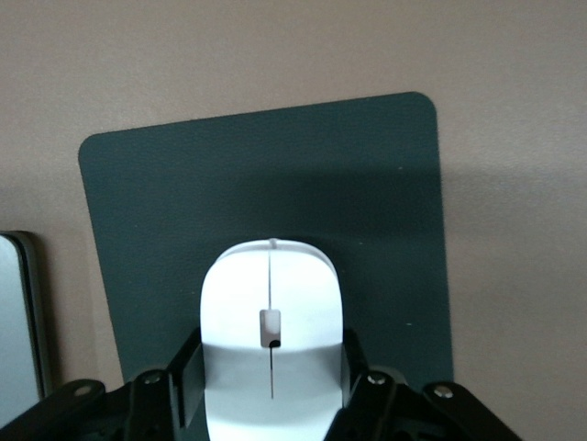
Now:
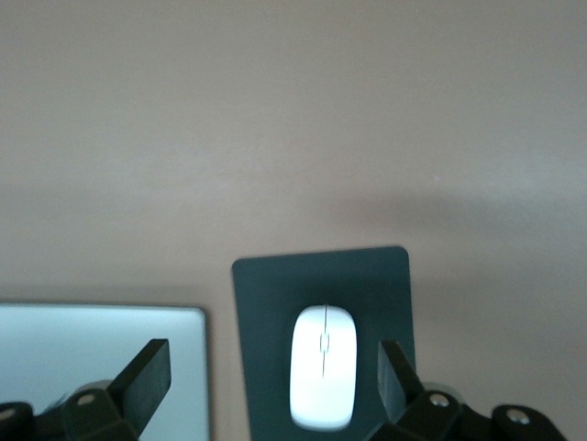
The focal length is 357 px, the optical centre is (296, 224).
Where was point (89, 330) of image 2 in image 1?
out of view
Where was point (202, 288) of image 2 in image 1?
[24, 195]
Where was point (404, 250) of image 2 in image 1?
[428, 100]
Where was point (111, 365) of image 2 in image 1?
out of view
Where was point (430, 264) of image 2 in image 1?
[479, 129]
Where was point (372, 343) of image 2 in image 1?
[368, 291]
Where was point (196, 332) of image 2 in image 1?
[8, 283]
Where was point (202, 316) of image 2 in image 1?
[18, 250]
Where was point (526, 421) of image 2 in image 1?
on the gripper
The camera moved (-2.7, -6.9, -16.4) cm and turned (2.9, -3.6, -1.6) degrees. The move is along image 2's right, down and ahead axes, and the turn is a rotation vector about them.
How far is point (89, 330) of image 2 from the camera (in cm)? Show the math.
Same point in image 1: out of view, so can't triangulate
Depth ≈ 33.9 cm
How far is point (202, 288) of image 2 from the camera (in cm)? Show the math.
Same point in image 1: (24, 195)
Lens distortion: small
Corrected for the turn = (24, 195) rotated by (-2.9, 3.6, 1.6) degrees = (59, 207)
Parallax in x = 59 - 202 = -143 px
Pixels from centre = 59 - 296 = -237 px
Depth = (focal length * move right - pixels from centre * move ahead) / parallax = (357 * (-2.7) - (-237) * (-16.4)) / (-143) = (-963.9 - 3886.8) / (-143) = -4850.7 / (-143) = 33.9 cm
